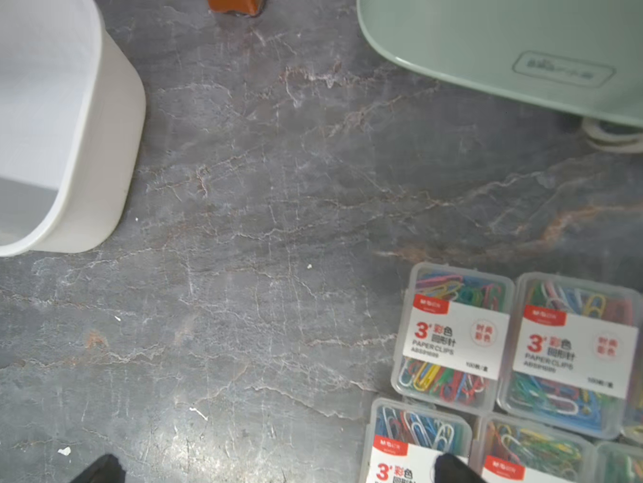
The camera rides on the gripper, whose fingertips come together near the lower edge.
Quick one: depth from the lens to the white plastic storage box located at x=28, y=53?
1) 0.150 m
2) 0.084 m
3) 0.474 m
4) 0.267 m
4
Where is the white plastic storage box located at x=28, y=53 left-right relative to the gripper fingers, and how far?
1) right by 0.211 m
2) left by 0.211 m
2
